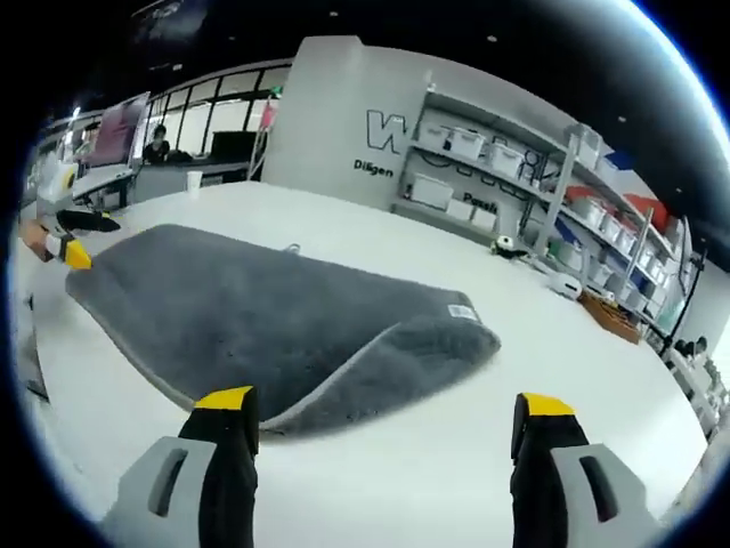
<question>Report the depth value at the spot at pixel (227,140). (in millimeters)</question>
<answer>2750mm</answer>
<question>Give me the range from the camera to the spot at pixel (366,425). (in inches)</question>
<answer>7.2in</answer>
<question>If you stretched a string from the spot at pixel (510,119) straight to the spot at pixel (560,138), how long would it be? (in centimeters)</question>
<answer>115.6cm</answer>
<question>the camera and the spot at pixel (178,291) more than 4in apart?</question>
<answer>Yes</answer>
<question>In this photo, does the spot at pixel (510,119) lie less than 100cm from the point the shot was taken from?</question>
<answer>No</answer>
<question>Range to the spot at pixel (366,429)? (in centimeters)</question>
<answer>17.8cm</answer>
